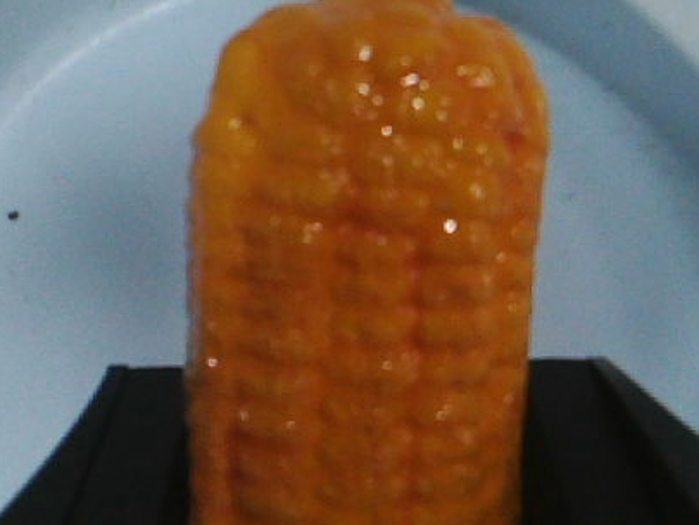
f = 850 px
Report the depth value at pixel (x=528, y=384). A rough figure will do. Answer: 11 cm
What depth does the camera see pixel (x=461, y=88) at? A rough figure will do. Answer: 9 cm
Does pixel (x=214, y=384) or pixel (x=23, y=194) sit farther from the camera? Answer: Pixel (x=23, y=194)
